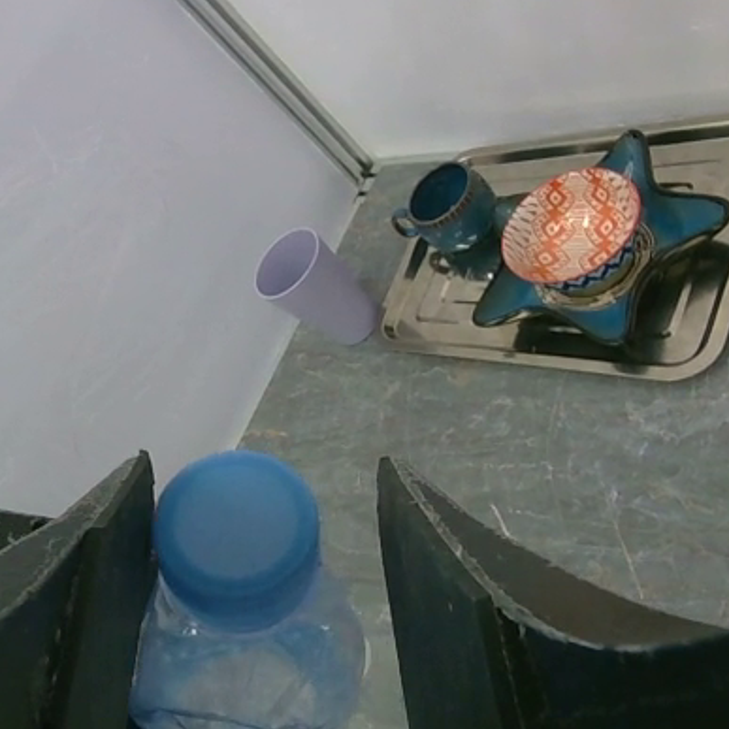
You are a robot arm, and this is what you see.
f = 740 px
> Which of these two is further from the camera: the lilac cup, the metal tray?
A. the lilac cup
B. the metal tray
A
> Which of these two is further from the camera: the blue star dish, the round blue cap?
A. the blue star dish
B. the round blue cap
A
> From this photo, how wide is the round blue cap?
A. 3.0 centimetres
B. 1.6 centimetres
A
> What's the grasp width for the lilac cup?
A. 4.2 centimetres
B. 2.3 centimetres
C. 7.5 centimetres
D. 13.6 centimetres
C
